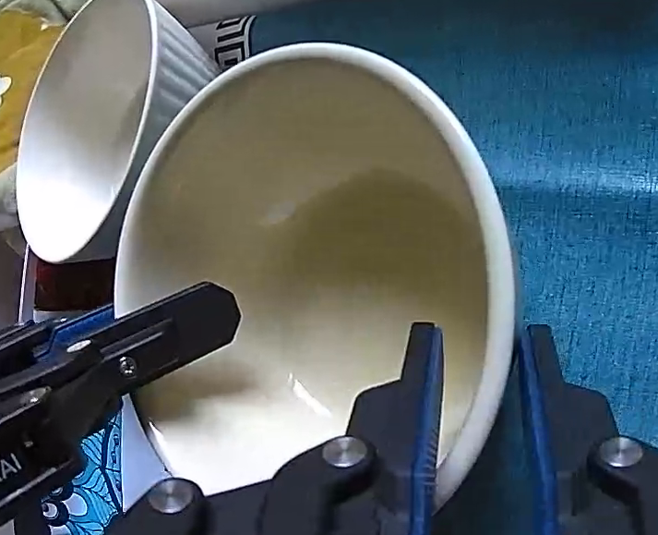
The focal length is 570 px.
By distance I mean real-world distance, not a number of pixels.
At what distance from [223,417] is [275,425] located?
0.050 feet

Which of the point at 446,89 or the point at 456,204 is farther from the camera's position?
the point at 446,89

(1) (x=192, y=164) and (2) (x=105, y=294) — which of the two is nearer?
(1) (x=192, y=164)

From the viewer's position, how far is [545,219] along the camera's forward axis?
0.149 meters

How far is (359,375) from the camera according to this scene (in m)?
0.165

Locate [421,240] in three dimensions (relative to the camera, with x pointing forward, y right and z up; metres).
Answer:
(0.152, 0.025, 0.007)

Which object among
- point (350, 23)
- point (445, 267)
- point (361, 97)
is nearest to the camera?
point (361, 97)

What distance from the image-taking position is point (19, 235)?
0.590 m

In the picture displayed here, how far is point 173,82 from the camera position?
18.6 centimetres

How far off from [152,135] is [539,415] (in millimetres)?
149

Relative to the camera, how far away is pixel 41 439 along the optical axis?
125mm

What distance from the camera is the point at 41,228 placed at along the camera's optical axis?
0.740 ft

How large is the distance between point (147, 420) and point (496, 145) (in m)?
0.127

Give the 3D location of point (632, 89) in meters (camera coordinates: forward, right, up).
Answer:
(0.133, 0.081, 0.048)

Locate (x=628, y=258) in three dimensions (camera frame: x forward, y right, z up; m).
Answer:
(0.135, 0.078, 0.001)

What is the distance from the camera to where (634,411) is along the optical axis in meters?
0.132

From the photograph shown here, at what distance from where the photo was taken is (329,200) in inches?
6.33

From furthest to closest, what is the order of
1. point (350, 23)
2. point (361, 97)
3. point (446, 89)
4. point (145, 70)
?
point (145, 70) → point (350, 23) → point (446, 89) → point (361, 97)

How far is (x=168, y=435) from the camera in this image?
14.6cm

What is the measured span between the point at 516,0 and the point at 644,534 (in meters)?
0.153

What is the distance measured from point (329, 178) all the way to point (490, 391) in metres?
0.083

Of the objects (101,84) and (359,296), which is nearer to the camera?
(359,296)

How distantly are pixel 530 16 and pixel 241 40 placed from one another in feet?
0.414
